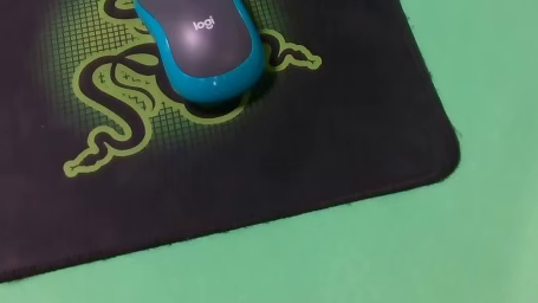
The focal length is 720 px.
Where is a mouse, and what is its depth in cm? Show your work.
Position in the image: (189, 6)
Endpoints: (159, 52), (247, 11)
Span in the image = √((247 - 159)² + (52 - 11)²) = 97 px
Real span ≈ 5.1 cm
Depth = focal length · real span / span in the image = 720 · 5.1 / 97 = 37.9 cm
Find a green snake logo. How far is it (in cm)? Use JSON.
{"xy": [121, 81], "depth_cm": 39.1}
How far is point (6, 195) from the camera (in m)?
0.359
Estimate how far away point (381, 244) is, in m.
0.338
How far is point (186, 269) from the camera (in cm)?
33.8
